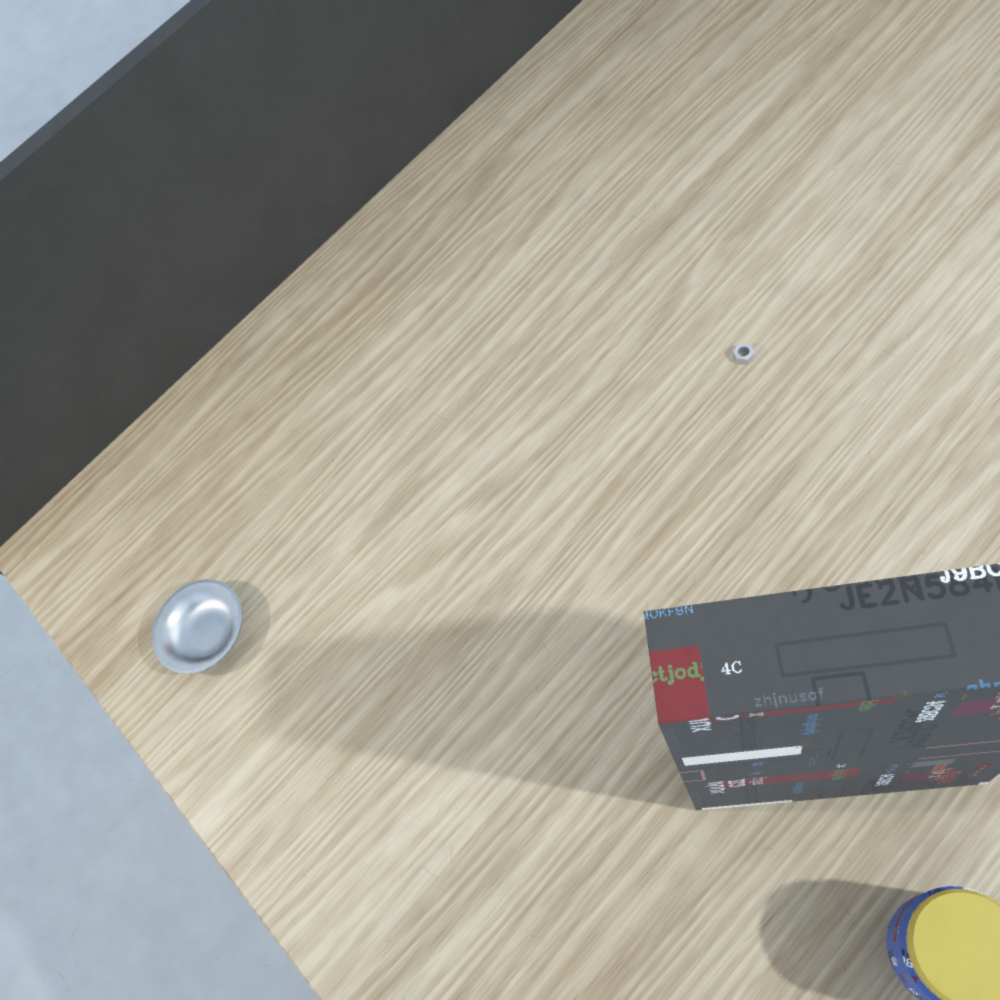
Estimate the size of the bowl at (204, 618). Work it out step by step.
True span ≈ 8.6 cm
Edge pixels: (161, 662), (233, 591)
Apparent span = sqrt((233 - 161)^2 + (662 - 591)^2) = 101 px
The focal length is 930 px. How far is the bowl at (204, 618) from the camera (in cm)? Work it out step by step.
Distance = focal length * true span / apparent span = 930 * 8.6 / 101 = 79.2 cm
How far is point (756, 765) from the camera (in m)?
0.53
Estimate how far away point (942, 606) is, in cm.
41.6
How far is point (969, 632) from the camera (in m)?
0.41
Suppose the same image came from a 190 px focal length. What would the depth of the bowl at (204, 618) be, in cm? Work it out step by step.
Distance = focal length * true span / apparent span = 190 * 8.6 / 101 = 16.2 cm
